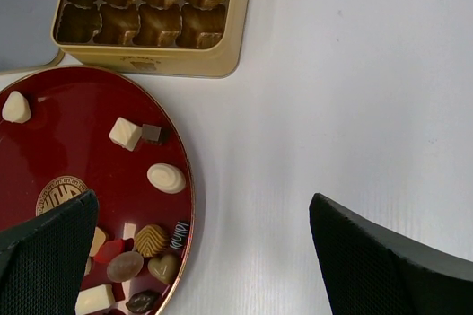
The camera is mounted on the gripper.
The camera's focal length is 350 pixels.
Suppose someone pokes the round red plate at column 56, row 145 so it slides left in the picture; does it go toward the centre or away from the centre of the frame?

Away from the centre

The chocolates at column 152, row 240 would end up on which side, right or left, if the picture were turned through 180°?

Right

